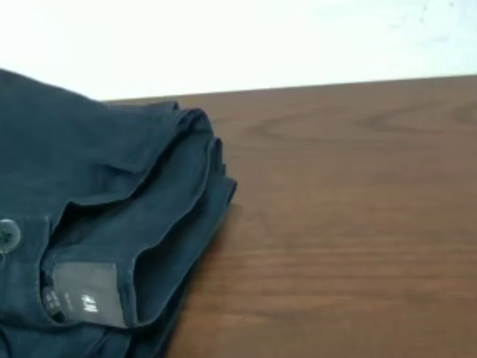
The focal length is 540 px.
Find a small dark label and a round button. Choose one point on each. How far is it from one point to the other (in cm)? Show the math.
Small dark label: at (90, 293), depth ≈ 24.4 cm
Round button: at (0, 235), depth ≈ 24.8 cm
Gap across the image ≈ 5.1 cm
Depth gap = 24.8 - 24.4 = 0.4 cm
Total distance = sqrt(gap across the image^2 + depth gap^2) = sqrt(5.1^2 + 0.4^2) = 5.1 cm
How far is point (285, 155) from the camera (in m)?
0.486
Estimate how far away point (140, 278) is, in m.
0.276
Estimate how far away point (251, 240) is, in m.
0.390
